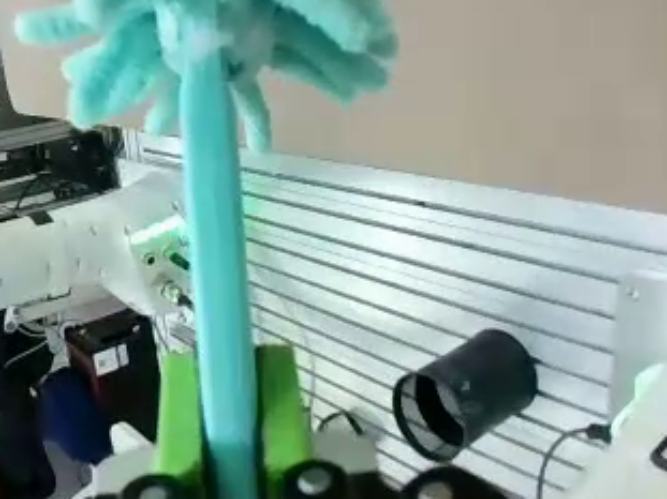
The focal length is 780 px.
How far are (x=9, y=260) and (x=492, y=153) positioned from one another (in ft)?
2.152

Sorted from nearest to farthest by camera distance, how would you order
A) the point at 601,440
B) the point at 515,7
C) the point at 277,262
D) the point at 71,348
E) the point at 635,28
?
the point at 635,28, the point at 515,7, the point at 601,440, the point at 277,262, the point at 71,348

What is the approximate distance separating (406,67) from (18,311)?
7.457 feet

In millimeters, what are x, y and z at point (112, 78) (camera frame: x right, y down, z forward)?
(-41, -32, 137)

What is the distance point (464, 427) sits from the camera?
0.621 meters

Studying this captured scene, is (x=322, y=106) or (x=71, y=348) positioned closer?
(x=322, y=106)

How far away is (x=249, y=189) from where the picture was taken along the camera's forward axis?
0.907 metres

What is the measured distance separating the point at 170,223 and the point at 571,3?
72.9 centimetres

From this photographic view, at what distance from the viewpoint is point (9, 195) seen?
8.211 ft

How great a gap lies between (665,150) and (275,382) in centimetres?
29.5

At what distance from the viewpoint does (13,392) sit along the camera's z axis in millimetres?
2536

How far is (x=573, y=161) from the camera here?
406 mm

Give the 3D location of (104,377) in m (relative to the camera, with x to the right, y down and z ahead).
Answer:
(-0.699, 0.409, 2.307)

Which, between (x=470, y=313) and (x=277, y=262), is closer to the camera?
(x=470, y=313)

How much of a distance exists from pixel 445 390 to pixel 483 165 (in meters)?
0.237

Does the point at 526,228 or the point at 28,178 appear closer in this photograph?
the point at 526,228

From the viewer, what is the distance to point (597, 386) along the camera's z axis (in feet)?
1.969

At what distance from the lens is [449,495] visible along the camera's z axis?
0.106 m

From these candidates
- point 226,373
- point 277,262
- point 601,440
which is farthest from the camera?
point 277,262

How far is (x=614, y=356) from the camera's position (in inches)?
22.38

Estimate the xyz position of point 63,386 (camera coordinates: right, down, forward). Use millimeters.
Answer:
(-862, 461, 2385)

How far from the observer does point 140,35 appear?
0.434 ft

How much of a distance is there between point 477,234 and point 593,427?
0.192m
